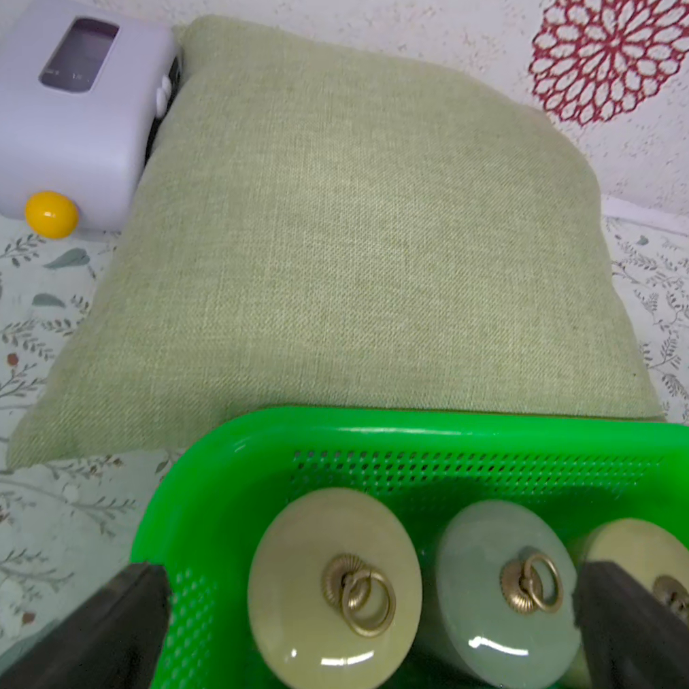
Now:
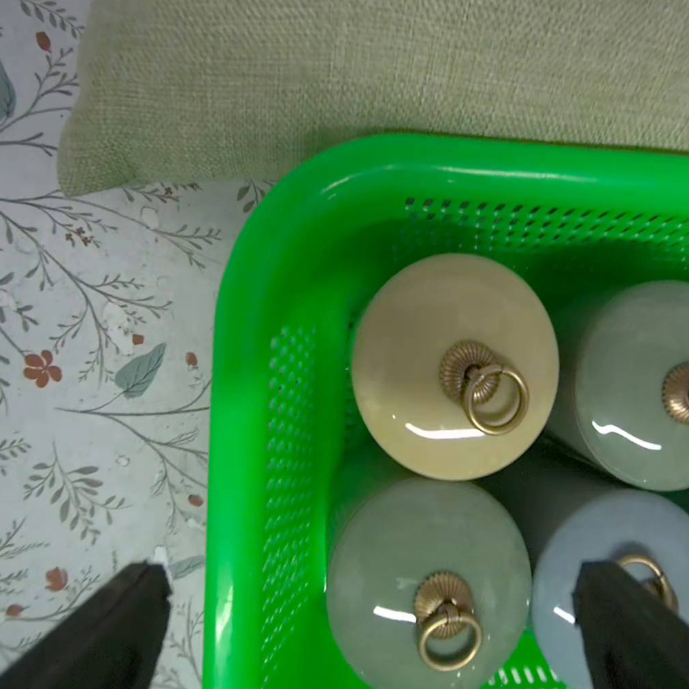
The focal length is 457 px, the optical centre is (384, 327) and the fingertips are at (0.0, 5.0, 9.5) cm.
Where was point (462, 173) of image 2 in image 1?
[333, 430]
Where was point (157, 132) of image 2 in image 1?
[105, 413]
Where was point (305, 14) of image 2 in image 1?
[225, 338]
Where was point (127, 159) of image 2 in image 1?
[74, 435]
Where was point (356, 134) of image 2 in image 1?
[256, 408]
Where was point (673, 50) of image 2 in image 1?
[450, 354]
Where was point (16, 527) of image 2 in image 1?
out of view
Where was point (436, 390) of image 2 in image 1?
[320, 603]
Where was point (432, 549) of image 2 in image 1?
out of view
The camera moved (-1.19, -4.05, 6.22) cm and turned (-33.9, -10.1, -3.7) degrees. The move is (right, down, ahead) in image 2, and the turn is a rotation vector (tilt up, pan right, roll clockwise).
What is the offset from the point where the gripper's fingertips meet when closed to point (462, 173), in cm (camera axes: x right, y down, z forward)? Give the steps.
Same point in image 1: (333, 430)
Lens distortion: small
Corrected for the turn = (333, 430) rotated by (33.9, 10.1, 3.7) degrees = (418, 148)
Disparity in x = 418 − 462 = -44 px
Pixels from centre = 418 − 384 = 34 px
Depth = (focal length × move right − pixels from centre × move ahead) / disparity = (457 × (-1.19) − 34 × 6.22) / (-44) = (-543.83 − 211.48) / (-44) = -755.31 / (-44) = 17.2 cm
Right of the camera ≈ 2.9 cm
Down from the camera ≈ -5.5 cm
From the fingertips = (right, down, depth) − fingertips = (2.9, -5.5, 17.2) − (0.0, 5.0, 9.5) = (2.9, -10.5, 7.7) cm
Between the fingers? no
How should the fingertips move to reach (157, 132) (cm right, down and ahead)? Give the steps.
Same point in image 1: (105, 413)
Lens distortion: small
Corrected for the turn = (105, 413) rotated by (33.9, 10.1, 3.7) degrees = (195, 119)
Disparity in x = 195 − 157 = 38 px
Pixels from centre = 195 − 384 = -189 px
Depth = (focal length × move right − pixels from centre × move ahead) / disparity = (457 × (-1.19) − (-189) × 6.22) / 38 = (-543.83 − (-1175.58)) / 38 = 631.75 / 38 = 16.6 cm
Right of the camera ≈ -8.2 cm
Down from the camera ≈ -6.7 cm
From the fingertips = (right, down, depth) − fingertips = (-8.2, -6.7, 16.6) − (0.0, 5.0, 9.5) = (-8.2, -11.7, 7.1) cm
Between the fingers? no
